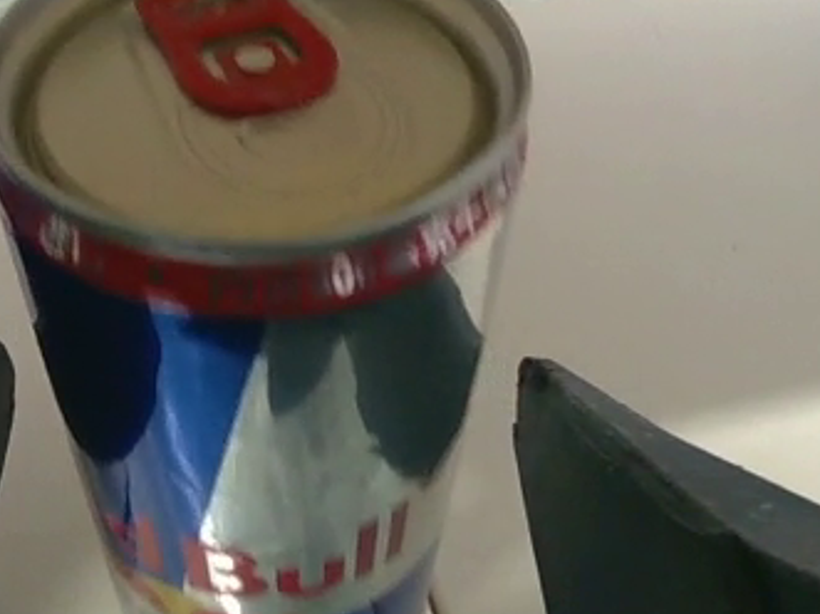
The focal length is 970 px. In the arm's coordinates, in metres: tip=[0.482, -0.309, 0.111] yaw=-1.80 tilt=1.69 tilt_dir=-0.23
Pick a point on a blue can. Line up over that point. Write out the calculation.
Blue can: pixel (256, 120)
Going straight down, the gripper lands at: (260, 376)
Error right in the picture ≈ -0.001 m
Error up in the picture ≈ -0.023 m (measured parallel to the ground, though from here the point appears above the landing spot)
Picture right, in the arm's axes = (cos(yaw), sin(yaw)) = (cos(-1.80), sin(-1.80)) = (-0.227, -0.974)
Picture up, in the arm's axes = (-sin(yaw), cos(yaw)) = (0.974, -0.227)
Move = error right · picture right + error up · picture up = -0.001 · (-0.227, -0.974) + (-0.023) · (0.974, -0.227) = (-0.022, 0.006) m
Goal = tip + move = (0.482, -0.309) + (-0.022, 0.006) = (0.460, -0.303) m
Length of the move = √((-0.022)² + 0.006²) = 0.023 m
Lined up before moving (within 0.02 m)? 0.023 ≥ 0.02, so no
